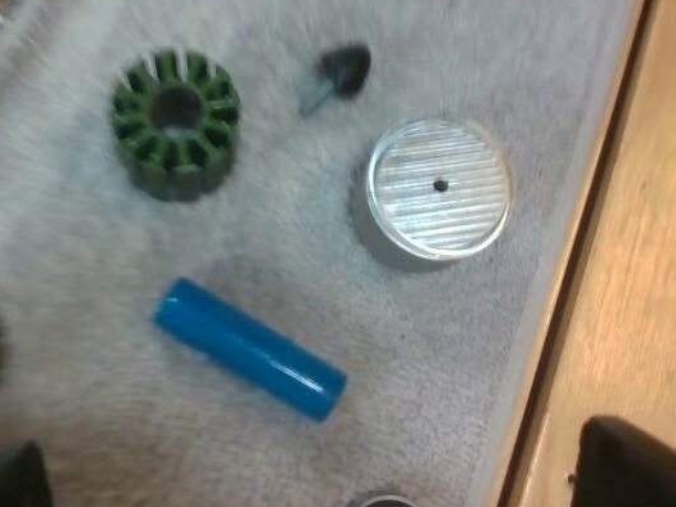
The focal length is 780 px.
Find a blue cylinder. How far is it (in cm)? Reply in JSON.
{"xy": [249, 350], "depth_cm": 23.5}
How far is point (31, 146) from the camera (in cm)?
25.7
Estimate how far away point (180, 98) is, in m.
0.233
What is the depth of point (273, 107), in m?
0.270
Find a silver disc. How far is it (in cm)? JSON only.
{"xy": [438, 188], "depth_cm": 24.3}
